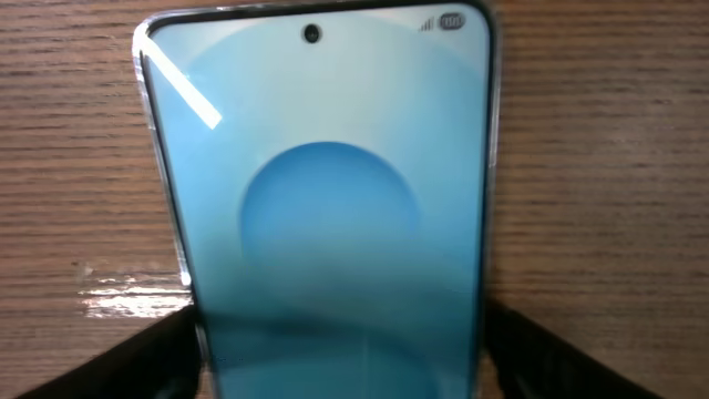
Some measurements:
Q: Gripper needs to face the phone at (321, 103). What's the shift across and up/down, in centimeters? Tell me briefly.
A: Shift it 0.6 centimeters to the left and 5.8 centimeters up.
